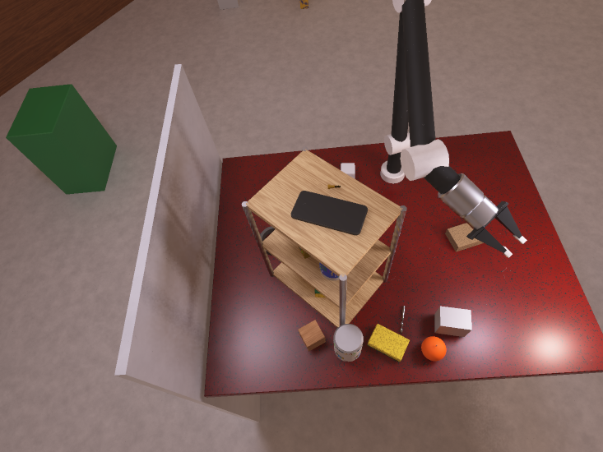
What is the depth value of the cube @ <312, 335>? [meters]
1.008

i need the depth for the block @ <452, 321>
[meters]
0.979

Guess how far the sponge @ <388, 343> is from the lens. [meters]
1.009

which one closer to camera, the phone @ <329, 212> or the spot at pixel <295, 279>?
phone @ <329, 212>

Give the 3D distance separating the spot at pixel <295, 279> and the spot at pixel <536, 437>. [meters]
1.373

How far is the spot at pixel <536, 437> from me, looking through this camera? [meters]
1.630

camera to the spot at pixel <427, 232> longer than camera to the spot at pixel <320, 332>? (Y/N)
Y

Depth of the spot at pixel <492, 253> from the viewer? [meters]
1.140

